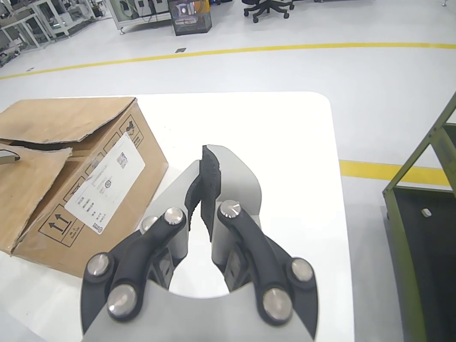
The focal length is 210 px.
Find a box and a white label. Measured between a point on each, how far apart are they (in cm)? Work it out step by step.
Box: pixel (20, 206), depth ≈ 21.0 cm
White label: pixel (101, 195), depth ≈ 27.0 cm
Gap across the image ≈ 5.7 cm
Depth gap = 27.0 − 21.0 = 6.0 cm
Total distance = √(gap across the image² + depth gap²) = √(5.7² + 6.0²) = 8.3 cm
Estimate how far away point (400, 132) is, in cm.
107.2
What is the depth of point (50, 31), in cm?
387.0
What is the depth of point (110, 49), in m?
2.857
